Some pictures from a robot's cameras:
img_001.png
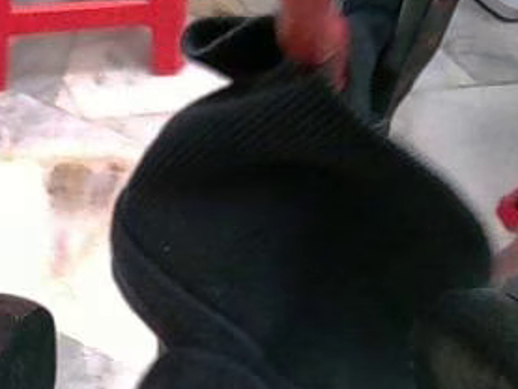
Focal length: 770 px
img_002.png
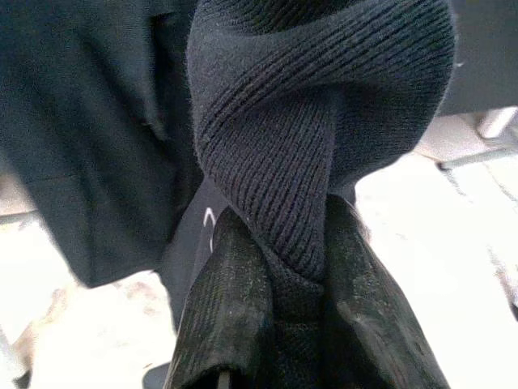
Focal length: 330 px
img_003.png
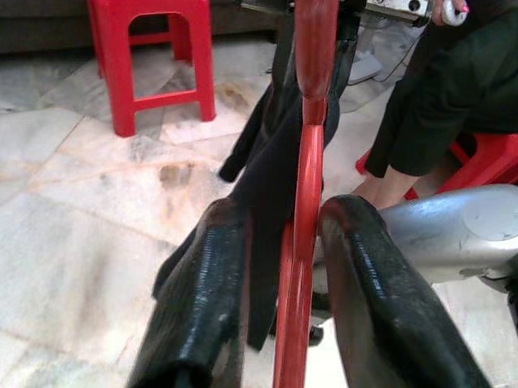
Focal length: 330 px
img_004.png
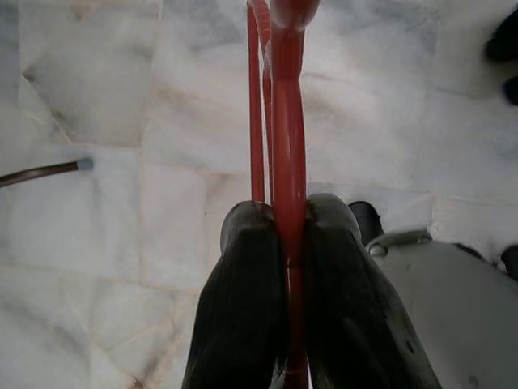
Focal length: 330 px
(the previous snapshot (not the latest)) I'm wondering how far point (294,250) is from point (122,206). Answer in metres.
0.91 m
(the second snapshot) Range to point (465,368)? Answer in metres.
0.58 m
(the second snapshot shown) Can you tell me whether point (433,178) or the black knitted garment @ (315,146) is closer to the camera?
the black knitted garment @ (315,146)
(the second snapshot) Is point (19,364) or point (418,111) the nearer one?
point (418,111)
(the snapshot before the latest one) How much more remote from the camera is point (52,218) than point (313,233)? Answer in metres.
0.75 m
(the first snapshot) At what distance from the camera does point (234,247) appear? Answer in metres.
0.15 m
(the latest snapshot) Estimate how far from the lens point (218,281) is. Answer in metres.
0.06 m
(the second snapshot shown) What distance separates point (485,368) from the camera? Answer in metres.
0.58 m
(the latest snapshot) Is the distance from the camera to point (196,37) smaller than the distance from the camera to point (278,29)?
no
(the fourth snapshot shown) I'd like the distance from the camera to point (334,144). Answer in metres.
0.62 m
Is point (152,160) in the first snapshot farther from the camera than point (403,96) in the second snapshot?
yes
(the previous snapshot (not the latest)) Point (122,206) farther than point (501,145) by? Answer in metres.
0.14 m
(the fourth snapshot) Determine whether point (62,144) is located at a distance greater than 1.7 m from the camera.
no
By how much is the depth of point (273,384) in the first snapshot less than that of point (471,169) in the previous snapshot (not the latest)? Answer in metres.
0.70 m
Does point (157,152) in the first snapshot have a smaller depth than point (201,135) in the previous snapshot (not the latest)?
yes
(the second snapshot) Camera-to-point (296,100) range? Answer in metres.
0.06 m
